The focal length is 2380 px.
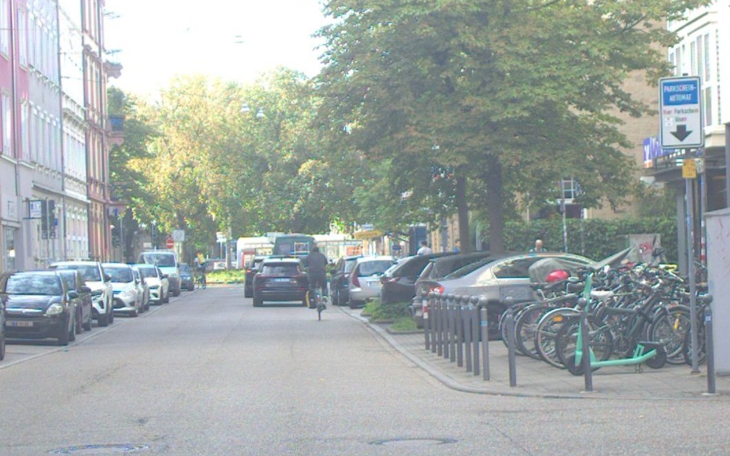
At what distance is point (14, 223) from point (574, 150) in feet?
112

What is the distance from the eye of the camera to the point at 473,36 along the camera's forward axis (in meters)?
46.2

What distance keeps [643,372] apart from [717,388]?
2794 mm

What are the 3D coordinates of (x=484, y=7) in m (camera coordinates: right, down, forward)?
(2.19, -4.02, 43.73)

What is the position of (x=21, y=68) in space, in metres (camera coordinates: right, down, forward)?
(-11.44, -5.27, 78.86)

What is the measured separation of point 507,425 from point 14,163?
2243 inches

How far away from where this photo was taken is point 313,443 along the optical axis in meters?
18.7

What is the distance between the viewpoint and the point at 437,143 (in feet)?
146

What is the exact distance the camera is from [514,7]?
1811 inches

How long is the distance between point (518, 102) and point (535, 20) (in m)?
2.23

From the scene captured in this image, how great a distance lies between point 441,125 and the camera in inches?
1770

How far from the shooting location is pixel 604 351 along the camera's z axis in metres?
26.6

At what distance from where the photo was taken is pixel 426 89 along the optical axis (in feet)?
148

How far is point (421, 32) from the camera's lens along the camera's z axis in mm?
47822

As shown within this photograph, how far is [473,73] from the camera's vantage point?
1753 inches

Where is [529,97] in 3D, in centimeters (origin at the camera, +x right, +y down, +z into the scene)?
(302, -238, 4394)
